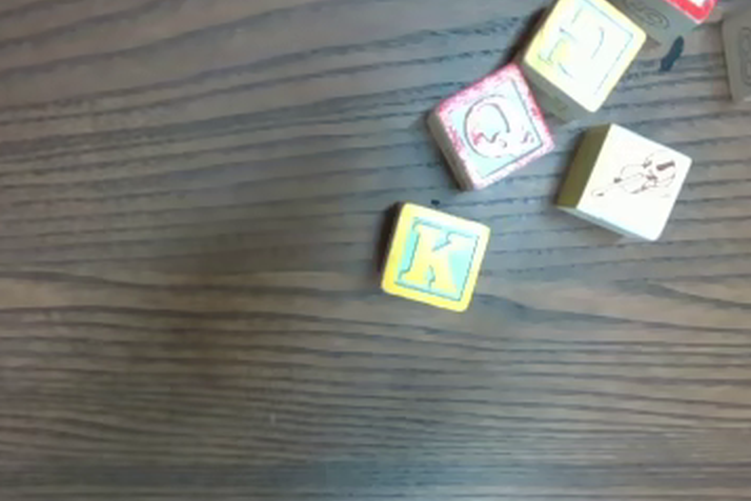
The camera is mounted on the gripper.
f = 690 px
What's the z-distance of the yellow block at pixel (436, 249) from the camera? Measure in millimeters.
About 222mm
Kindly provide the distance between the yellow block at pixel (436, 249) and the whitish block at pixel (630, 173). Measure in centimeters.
About 6.8cm
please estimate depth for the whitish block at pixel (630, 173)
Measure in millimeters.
About 223mm
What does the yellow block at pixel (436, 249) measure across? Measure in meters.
About 0.029m
